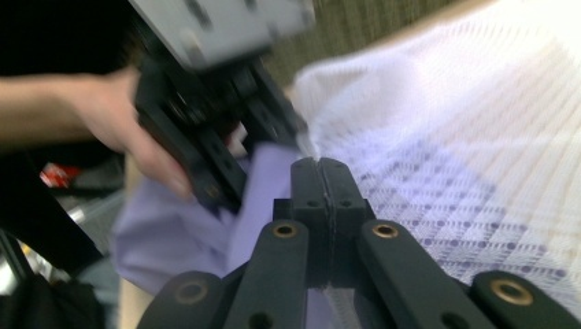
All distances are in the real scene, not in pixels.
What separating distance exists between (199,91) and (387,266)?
0.398ft

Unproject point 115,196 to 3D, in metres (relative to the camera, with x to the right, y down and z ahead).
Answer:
(-0.846, 0.155, 1.442)

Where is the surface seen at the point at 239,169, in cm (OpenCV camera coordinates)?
(-2.7, 0.2, 16.0)

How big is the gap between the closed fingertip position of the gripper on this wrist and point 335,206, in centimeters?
3.2

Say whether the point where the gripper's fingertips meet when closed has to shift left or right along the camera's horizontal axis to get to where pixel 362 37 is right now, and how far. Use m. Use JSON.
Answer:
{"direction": "right", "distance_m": 0.071}

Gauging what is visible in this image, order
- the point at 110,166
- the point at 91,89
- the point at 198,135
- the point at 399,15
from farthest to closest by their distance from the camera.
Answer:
1. the point at 110,166
2. the point at 399,15
3. the point at 91,89
4. the point at 198,135

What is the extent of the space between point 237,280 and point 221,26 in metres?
0.08

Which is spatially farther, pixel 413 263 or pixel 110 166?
pixel 110 166

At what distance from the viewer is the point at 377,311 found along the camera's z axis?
6.3 cm

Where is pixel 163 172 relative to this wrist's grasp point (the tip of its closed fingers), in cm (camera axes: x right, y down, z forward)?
(-7.7, -0.4, 4.8)

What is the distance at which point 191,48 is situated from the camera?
0.10 m

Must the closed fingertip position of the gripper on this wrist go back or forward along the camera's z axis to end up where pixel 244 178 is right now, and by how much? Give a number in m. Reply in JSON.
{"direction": "forward", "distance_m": 0.048}

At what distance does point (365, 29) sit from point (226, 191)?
255 millimetres

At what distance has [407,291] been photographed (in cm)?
5.3

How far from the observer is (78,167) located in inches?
51.51

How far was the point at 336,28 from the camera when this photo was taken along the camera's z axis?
0.31m

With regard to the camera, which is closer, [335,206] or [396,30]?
[335,206]

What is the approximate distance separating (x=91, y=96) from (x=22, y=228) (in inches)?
13.32

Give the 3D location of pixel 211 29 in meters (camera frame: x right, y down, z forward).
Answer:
(-0.026, -0.046, 0.100)

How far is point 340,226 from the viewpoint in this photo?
8.0 cm

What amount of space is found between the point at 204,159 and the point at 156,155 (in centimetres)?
2.8

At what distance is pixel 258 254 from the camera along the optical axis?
6.3 centimetres

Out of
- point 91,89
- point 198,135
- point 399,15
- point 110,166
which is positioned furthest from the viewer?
point 110,166

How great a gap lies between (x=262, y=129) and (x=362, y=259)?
0.11 metres

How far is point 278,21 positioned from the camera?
0.11m

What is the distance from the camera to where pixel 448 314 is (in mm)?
48

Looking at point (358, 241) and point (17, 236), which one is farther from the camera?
point (17, 236)
